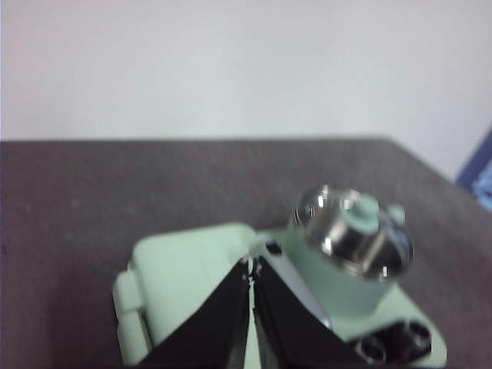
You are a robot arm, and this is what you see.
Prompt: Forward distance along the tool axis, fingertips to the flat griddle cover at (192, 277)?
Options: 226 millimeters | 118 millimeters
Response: 226 millimeters

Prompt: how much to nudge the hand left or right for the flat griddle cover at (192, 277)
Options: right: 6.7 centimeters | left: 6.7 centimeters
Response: left: 6.7 centimeters

